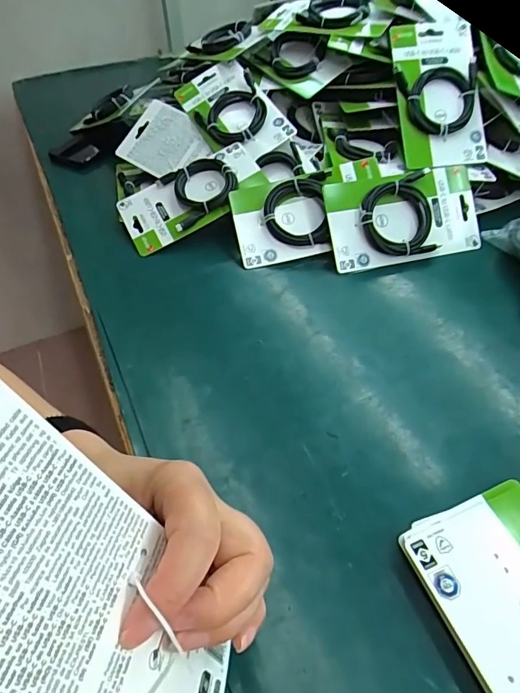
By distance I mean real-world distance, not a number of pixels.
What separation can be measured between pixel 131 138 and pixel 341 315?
406mm

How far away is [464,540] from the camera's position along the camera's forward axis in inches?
11.49

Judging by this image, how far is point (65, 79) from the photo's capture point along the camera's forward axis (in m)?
0.93

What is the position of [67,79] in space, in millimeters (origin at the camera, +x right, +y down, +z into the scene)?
(-403, -559, 922)

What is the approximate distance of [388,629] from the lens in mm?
273

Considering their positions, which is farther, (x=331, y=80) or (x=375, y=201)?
(x=331, y=80)

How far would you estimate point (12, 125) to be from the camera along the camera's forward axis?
40.14 inches

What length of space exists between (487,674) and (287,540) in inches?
5.22

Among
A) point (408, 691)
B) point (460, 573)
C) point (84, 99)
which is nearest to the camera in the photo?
point (408, 691)

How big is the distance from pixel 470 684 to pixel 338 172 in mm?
476

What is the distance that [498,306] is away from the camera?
0.47m

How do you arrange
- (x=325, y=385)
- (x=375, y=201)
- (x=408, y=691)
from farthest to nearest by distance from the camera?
(x=375, y=201) > (x=325, y=385) > (x=408, y=691)

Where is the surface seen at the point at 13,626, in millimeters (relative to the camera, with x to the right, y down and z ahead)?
(-71, 80, 126)

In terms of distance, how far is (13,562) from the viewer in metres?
0.13

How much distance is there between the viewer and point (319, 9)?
636 millimetres

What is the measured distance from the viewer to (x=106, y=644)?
151 millimetres

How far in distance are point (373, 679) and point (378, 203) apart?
0.43 meters

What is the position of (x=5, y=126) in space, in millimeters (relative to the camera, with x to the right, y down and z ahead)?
(-590, -511, 1022)

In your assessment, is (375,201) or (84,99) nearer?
(375,201)

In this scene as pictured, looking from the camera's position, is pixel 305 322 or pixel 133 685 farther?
pixel 305 322

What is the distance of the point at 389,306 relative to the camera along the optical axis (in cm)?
45.7

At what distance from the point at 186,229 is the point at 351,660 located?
44.6 centimetres

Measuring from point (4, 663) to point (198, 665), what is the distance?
0.311 feet
